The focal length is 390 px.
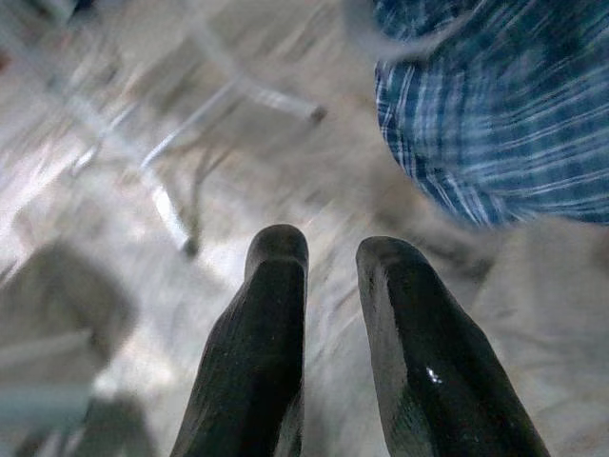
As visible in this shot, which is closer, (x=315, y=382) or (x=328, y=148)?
(x=315, y=382)

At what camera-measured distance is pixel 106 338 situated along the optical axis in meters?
0.851

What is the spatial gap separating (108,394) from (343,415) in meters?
0.490

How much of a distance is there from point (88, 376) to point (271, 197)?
0.555 meters

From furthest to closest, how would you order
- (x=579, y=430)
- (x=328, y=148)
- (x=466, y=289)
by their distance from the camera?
1. (x=328, y=148)
2. (x=466, y=289)
3. (x=579, y=430)

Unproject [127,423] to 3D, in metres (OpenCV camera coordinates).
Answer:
(-0.356, 0.388, 0.761)

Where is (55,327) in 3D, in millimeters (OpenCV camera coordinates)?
(-584, 232, 892)

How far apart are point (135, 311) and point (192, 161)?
42.3 cm

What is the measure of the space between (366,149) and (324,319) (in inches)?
16.27

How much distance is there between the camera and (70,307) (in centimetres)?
90.9

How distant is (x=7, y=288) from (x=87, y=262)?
22.7 cm

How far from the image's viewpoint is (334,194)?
2.899 ft

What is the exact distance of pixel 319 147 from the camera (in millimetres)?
959

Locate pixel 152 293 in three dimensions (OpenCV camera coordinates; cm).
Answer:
(-35.2, 15.1, 87.6)

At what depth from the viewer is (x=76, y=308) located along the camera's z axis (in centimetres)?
90.3

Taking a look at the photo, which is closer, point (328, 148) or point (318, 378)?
point (318, 378)

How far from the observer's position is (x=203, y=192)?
990 mm

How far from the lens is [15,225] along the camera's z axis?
110.8 centimetres

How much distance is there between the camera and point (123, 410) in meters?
0.774

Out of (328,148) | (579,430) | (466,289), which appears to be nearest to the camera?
(579,430)

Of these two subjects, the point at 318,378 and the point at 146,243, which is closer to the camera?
the point at 318,378

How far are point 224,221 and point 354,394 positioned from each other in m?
0.486

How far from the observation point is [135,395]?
2.560ft
